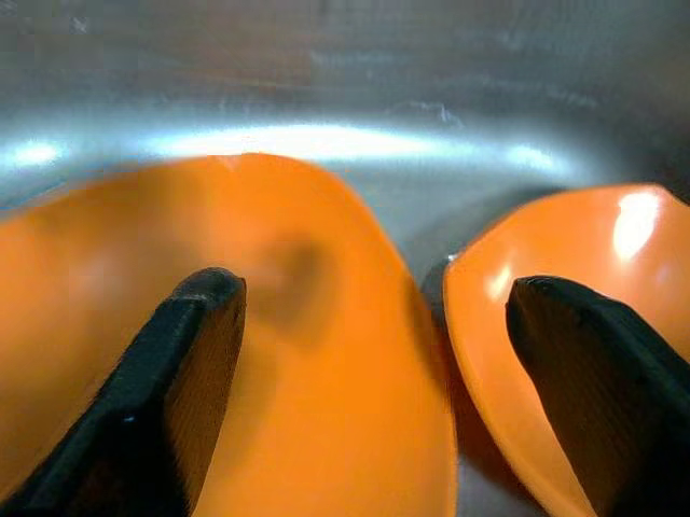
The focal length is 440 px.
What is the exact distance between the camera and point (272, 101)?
0.23m

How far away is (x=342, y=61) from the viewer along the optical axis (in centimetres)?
23.1

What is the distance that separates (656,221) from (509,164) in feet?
0.28

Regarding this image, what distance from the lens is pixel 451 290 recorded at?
7.03 inches

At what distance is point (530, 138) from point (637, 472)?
24.2cm

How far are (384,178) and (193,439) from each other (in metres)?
0.20

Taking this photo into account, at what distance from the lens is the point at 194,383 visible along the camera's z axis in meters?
0.07

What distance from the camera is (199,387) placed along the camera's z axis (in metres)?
0.07

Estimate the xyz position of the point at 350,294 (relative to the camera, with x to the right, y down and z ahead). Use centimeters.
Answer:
(0.3, 2.0, 20.9)

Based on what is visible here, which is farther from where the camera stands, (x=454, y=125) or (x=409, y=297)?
(x=454, y=125)

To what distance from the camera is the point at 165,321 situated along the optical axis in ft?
0.23

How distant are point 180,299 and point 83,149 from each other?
0.577ft

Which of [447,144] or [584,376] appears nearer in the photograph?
[584,376]

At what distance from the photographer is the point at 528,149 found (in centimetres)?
27.0

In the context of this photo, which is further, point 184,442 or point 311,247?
point 311,247

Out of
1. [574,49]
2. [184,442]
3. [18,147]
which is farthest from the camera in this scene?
[574,49]

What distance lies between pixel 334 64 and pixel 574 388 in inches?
8.03

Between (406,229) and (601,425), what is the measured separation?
0.17 meters

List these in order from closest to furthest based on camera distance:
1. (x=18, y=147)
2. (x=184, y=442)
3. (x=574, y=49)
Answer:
(x=184, y=442), (x=18, y=147), (x=574, y=49)

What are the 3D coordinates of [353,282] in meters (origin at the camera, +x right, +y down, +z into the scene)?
(0.004, 0.014, 0.212)

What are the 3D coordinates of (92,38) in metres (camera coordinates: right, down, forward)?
(-0.112, -0.095, 0.188)

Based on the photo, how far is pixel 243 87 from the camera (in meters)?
0.23

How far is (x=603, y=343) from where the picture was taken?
0.228ft
